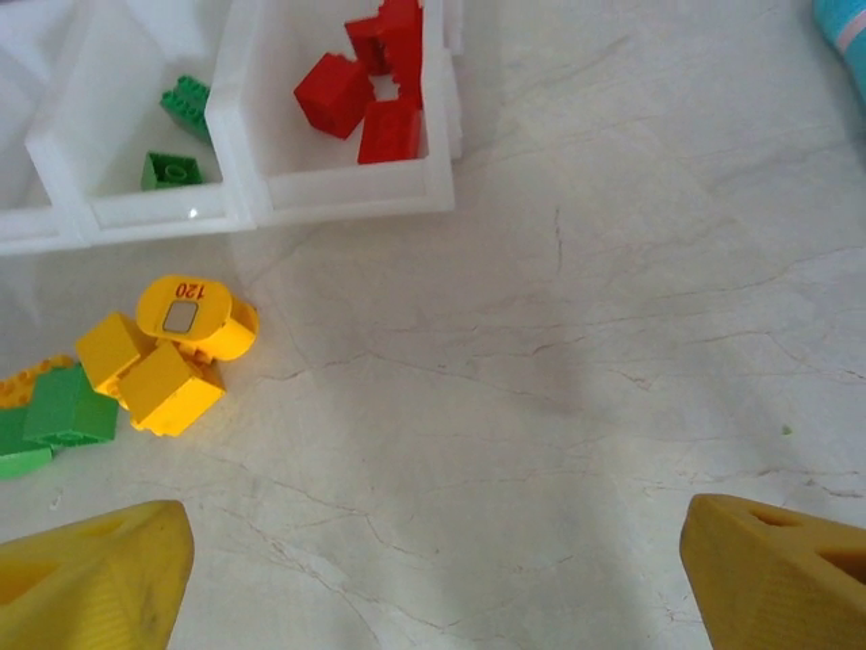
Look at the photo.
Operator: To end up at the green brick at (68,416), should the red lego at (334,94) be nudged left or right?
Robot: left
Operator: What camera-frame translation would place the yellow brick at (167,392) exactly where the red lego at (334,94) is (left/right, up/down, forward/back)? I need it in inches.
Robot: right: 3.2, up: 7.1, forward: 2.0
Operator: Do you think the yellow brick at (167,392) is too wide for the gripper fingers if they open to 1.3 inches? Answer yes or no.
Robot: yes
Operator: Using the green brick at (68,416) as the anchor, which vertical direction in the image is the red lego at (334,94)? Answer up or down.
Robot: up
